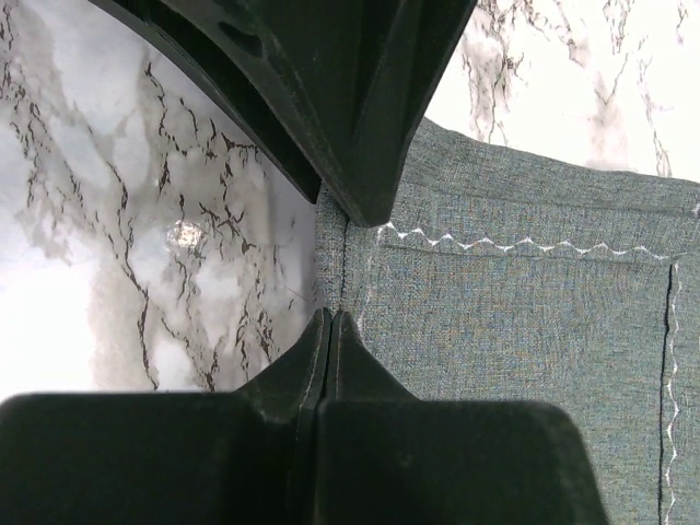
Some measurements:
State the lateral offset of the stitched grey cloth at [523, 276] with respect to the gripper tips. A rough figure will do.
9 cm to the right
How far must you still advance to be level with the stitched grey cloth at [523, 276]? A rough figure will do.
5 cm
